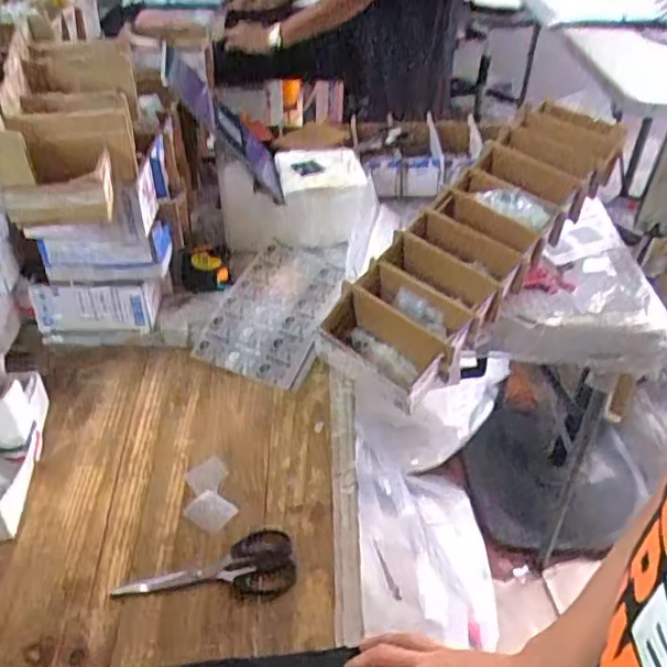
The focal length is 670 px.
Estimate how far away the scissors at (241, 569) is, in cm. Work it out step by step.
Edges: (116, 587), (293, 585)
True span parallel to the image plane ≈ 18.1 cm
Span in pixels = √((293 - 116)² + (587 - 585)²) = 177 px
Distance from the camera = focal length × true span / span in pixels = 670 × 18.1 / 177 = 68.5 cm
